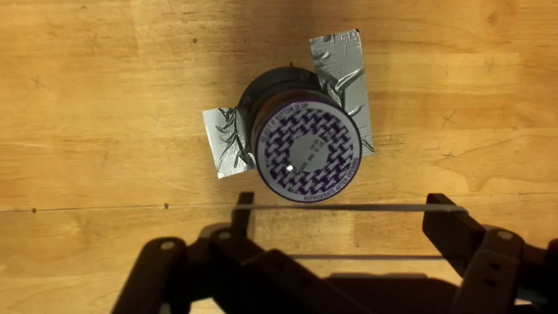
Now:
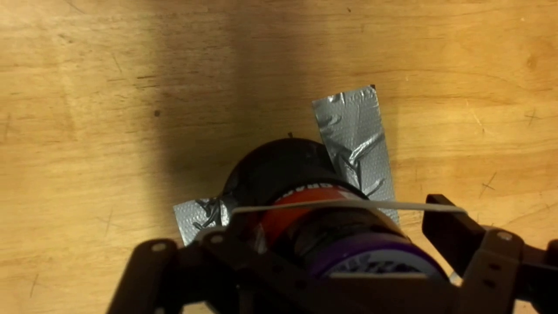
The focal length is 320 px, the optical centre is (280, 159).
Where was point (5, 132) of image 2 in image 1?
[92, 47]
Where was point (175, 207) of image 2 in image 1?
[203, 112]
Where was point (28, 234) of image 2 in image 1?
[103, 122]
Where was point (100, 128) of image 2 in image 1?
[155, 49]
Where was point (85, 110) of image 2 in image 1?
[146, 35]
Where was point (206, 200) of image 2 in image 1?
[226, 109]
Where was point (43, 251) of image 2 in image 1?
[112, 136]
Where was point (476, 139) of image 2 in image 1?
[441, 80]
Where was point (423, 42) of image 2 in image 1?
out of view
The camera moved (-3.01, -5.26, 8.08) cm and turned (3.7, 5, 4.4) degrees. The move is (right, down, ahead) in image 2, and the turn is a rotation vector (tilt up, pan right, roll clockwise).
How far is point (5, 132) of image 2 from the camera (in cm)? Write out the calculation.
Match in image 1: (92, 47)
Lens distortion: small
With the camera's turn undone = (92, 47) rotated by (-3.7, -5, -4.4) degrees = (49, 80)
Parallax in y = 80 - 132 = -52 px
Pixels from centre = 80 - 159 = -79 px
Depth = (focal length × move down - pixels from centre × move ahead) / parallax = (320 × (-5.26) - (-79) × 8.08) / (-52) = (-1683.2 - (-638.32)) / (-52) = -1044.88 / (-52) = 20.1 cm
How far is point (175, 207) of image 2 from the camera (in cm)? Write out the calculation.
Match in image 1: (203, 112)
Lens distortion: small
With the camera's turn undone = (203, 112) rotated by (-3.7, -5, -4.4) degrees = (171, 139)
Parallax in y = 139 - 207 = -68 px
Pixels from centre = 139 - 159 = -20 px
Depth = (focal length × move down - pixels from centre × move ahead) / parallax = (320 × (-5.26) - (-20) × 8.08) / (-68) = (-1683.2 - (-161.6)) / (-68) = -1521.6 / (-68) = 22.4 cm
